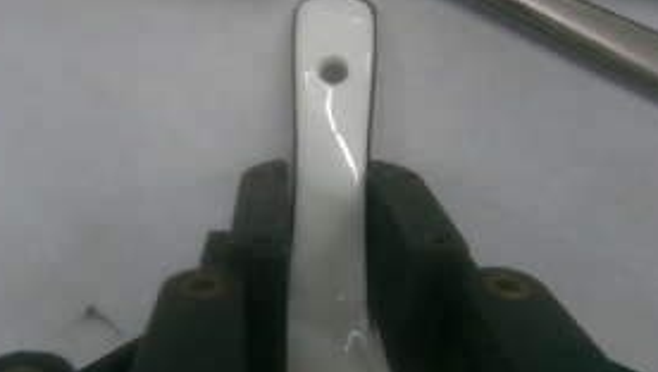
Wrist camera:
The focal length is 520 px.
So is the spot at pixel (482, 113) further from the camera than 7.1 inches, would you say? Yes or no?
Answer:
No
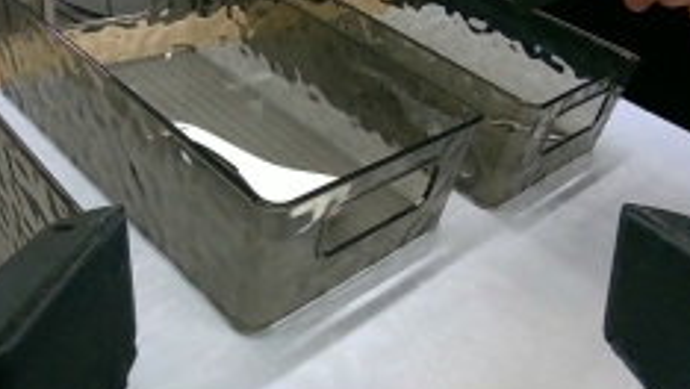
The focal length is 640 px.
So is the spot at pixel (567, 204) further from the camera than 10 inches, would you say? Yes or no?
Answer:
Yes
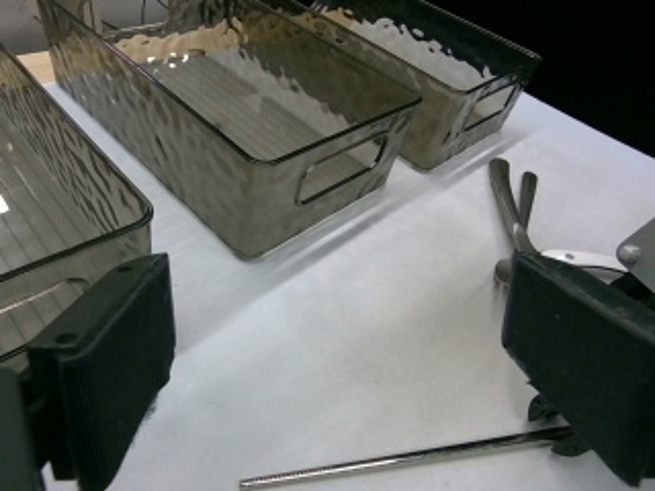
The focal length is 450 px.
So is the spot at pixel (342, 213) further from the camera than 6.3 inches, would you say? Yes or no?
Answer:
Yes
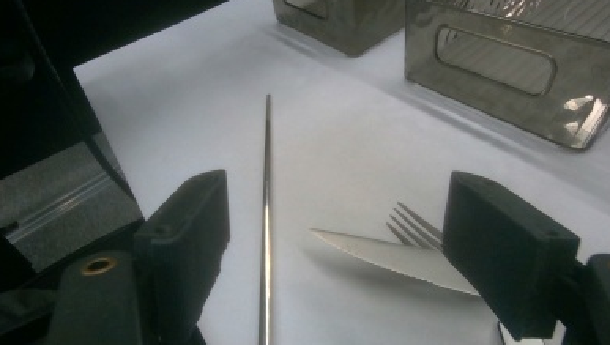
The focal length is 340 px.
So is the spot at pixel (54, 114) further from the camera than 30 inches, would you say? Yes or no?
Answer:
Yes
